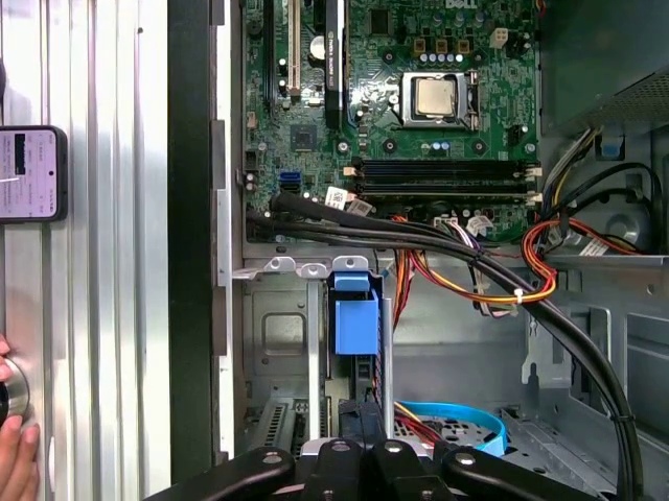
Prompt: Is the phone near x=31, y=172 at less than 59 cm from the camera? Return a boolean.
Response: True

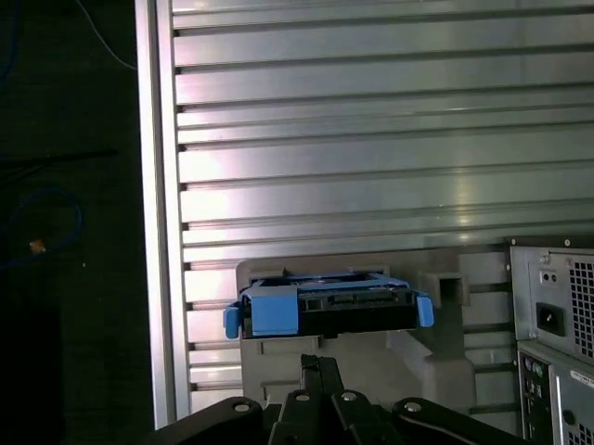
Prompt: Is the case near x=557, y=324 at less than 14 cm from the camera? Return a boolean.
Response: False

